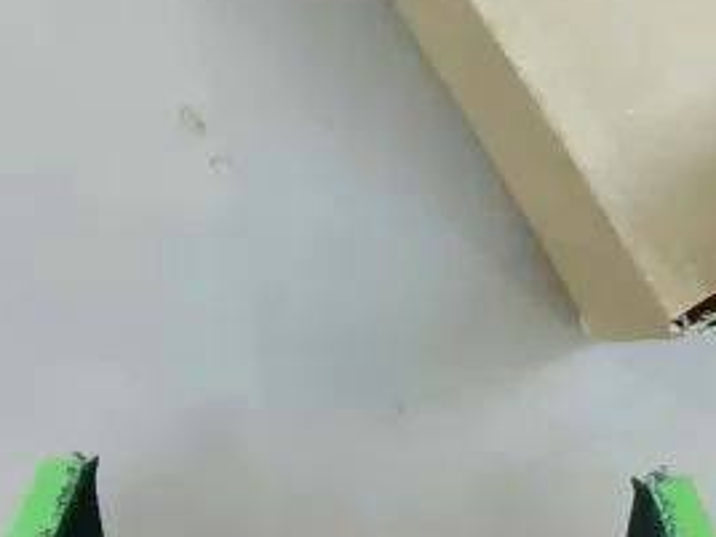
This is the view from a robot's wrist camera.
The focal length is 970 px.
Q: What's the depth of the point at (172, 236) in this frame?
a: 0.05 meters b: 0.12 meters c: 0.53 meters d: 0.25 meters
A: d
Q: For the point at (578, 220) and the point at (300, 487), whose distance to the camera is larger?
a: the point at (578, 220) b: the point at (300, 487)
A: b
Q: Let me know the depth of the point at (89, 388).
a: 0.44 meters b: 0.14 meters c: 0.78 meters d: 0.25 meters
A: d
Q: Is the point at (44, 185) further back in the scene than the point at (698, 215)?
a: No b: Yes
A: b
